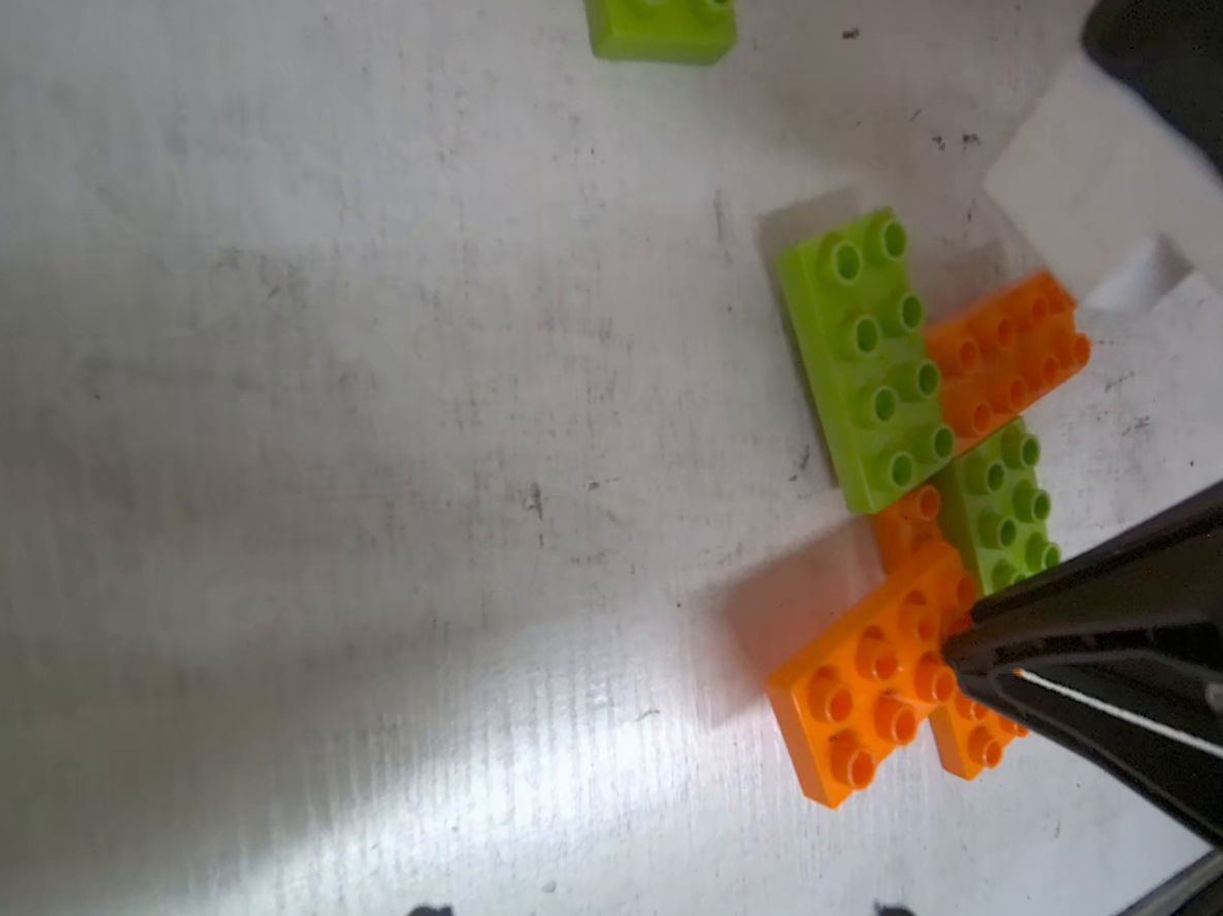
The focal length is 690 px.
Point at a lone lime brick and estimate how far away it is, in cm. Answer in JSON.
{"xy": [658, 4], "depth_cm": 13.6}
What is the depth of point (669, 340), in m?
0.16
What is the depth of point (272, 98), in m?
0.12
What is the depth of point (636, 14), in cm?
13.8
